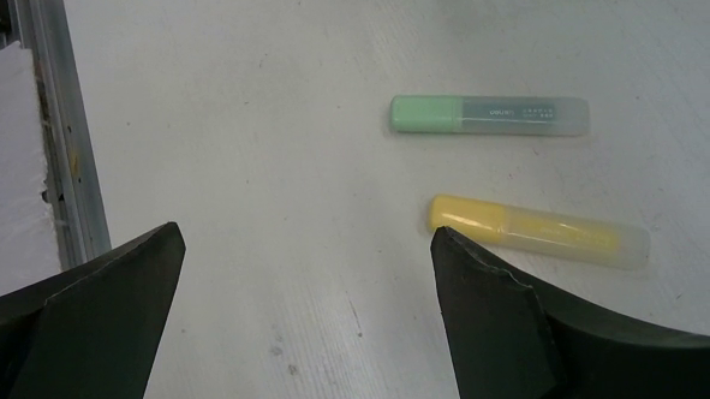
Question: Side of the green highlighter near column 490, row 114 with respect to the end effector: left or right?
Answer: right

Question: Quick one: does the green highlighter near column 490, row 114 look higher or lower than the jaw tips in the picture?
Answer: higher

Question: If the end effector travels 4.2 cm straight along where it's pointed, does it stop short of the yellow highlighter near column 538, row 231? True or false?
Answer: true

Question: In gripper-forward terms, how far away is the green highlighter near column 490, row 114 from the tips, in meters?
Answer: 0.13 m

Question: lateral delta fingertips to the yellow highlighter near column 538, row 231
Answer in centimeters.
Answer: right: 13 cm

